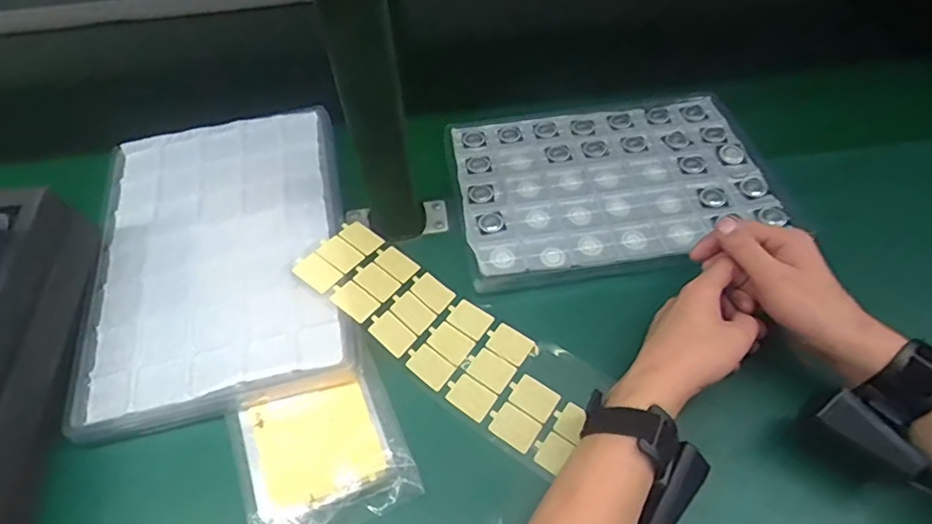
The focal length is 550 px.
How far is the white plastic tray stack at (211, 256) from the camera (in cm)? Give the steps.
Edges: (209, 126), (209, 418)
True size ≈ 27.3 cm
Size in pixels = 418 - 126 = 292 px
Depth = focal length × true size / size in pixels = 550 × 27.3 / 292 = 51.4 cm
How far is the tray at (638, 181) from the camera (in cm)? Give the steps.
Edges: (461, 210), (762, 165)
True size ≈ 31.5 cm
Size in pixels = √((762 - 461)² + (210 - 165)²) = 304 px
Depth = focal length × true size / size in pixels = 550 × 31.5 / 304 = 57.0 cm
